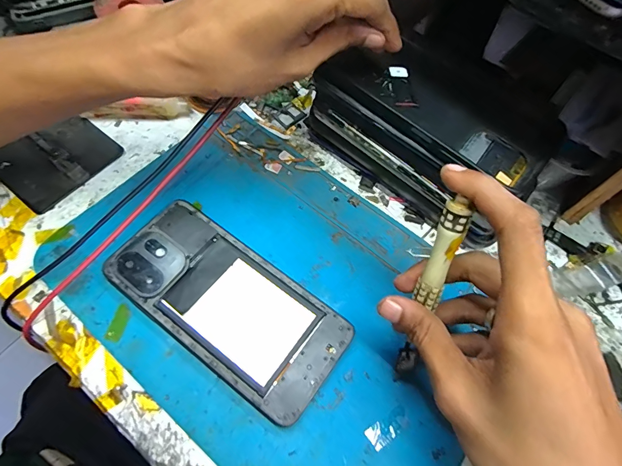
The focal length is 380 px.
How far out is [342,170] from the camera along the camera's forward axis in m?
0.316

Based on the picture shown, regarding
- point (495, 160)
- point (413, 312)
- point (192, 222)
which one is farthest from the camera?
point (192, 222)

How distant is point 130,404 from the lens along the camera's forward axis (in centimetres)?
22.8

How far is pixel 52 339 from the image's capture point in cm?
24.1

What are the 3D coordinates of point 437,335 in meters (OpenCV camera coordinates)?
(0.061, 0.050, 0.185)

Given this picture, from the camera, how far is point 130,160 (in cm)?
30.9

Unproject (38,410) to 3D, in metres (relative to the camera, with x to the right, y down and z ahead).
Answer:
(-0.347, 0.226, 0.485)

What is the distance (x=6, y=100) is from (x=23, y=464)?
41.4 centimetres

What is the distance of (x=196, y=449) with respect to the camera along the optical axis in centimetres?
21.9

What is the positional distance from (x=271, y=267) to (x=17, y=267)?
0.572 ft

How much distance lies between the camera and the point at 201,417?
0.227m

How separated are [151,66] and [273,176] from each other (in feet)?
0.427

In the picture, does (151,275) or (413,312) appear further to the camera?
(151,275)

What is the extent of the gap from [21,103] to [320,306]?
209mm

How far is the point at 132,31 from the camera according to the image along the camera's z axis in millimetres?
196

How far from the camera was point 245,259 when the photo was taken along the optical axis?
0.265 m

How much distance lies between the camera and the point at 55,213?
0.282 m

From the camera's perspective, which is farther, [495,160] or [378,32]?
[495,160]

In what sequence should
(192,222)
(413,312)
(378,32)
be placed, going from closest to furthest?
(413,312) < (378,32) < (192,222)

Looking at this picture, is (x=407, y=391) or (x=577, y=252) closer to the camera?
(x=407, y=391)

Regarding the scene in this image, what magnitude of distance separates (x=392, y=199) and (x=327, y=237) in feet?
0.206

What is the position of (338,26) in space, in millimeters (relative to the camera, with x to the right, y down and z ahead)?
(16, -119, 218)

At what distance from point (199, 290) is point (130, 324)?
48mm
